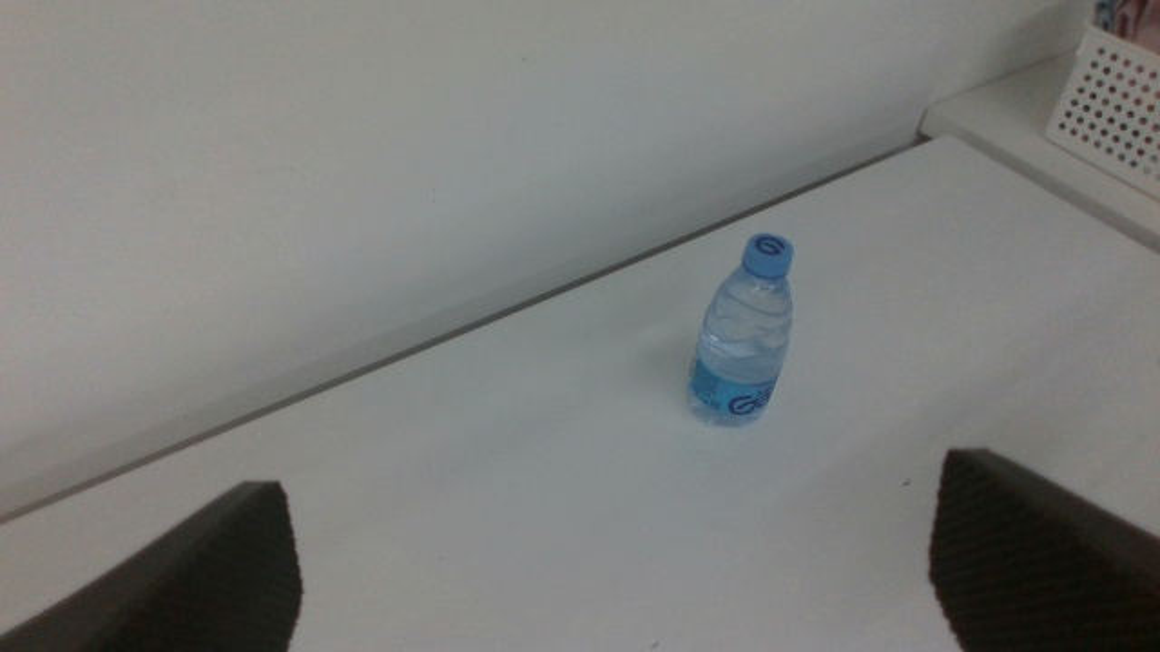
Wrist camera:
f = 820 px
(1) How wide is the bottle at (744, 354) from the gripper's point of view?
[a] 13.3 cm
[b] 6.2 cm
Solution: [b]
